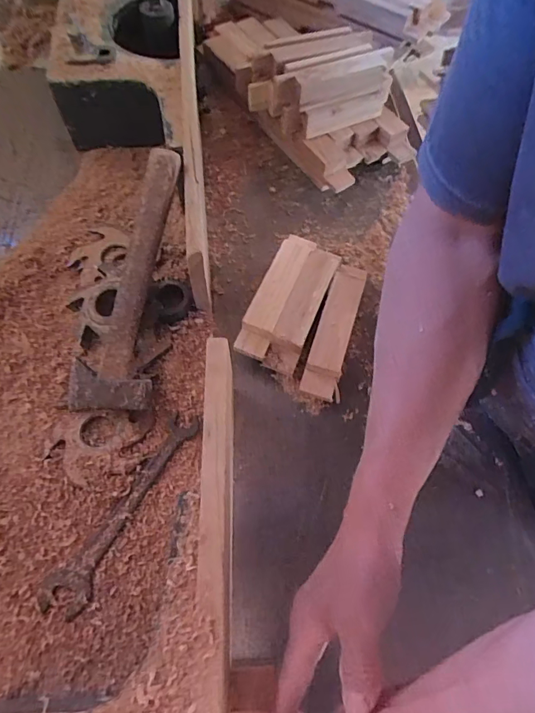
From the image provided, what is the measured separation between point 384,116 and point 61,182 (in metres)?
0.489

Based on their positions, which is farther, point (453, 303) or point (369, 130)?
point (369, 130)

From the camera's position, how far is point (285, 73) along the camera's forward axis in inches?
22.15

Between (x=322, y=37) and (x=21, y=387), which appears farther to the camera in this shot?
(x=322, y=37)

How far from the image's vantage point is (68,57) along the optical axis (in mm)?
566

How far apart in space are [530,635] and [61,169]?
750mm

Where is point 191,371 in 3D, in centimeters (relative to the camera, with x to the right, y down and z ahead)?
(-9.0, 1.8, 51.1)

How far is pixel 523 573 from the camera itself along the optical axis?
419mm

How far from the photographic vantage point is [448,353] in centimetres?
31.0

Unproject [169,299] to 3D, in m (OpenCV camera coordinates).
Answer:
(-0.122, -0.071, 0.540)

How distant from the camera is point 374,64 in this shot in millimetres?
580

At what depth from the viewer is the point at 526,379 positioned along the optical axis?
0.333 metres

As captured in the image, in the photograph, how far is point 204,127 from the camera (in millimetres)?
691

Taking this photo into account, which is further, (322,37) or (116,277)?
(322,37)

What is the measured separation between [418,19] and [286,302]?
1.829ft

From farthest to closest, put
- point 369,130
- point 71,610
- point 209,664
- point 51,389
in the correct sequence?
point 369,130
point 51,389
point 71,610
point 209,664

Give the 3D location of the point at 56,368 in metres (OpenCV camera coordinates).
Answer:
(-0.245, 0.014, 0.499)

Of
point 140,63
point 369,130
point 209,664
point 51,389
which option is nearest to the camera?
point 209,664

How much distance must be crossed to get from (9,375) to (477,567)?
1.785ft

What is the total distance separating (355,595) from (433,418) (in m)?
0.131

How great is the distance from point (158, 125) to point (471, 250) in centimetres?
51.1

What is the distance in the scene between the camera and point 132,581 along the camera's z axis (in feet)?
1.356

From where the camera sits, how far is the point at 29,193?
24.40 inches
